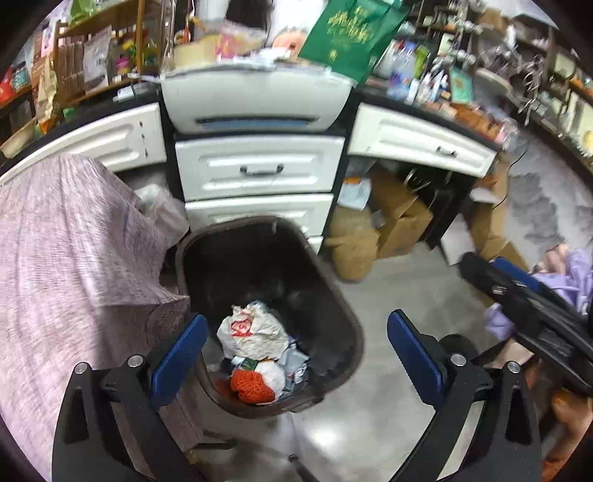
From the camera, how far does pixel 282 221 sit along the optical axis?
392 millimetres

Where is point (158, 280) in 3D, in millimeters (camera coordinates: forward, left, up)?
(243, 172, -39)

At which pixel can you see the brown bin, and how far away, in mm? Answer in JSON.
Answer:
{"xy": [345, 319], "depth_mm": 293}

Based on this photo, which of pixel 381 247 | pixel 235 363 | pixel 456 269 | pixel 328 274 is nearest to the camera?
pixel 328 274

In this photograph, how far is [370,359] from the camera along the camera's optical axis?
0.76m

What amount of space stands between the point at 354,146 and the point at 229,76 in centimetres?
37.6

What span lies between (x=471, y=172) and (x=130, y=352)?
44.98 inches

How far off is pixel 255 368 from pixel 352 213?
71.1 cm

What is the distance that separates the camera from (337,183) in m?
0.68

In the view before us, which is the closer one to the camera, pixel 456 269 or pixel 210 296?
pixel 210 296

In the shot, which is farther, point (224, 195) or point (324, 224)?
point (324, 224)

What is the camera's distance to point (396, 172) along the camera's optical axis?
44.37 inches

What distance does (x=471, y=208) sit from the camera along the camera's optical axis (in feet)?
4.04

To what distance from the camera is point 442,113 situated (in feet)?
1.97

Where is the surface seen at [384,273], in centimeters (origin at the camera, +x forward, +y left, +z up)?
(104.5, -42.4, -11.9)

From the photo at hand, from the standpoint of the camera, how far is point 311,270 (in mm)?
353

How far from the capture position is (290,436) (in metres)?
0.55

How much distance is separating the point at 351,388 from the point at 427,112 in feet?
3.07
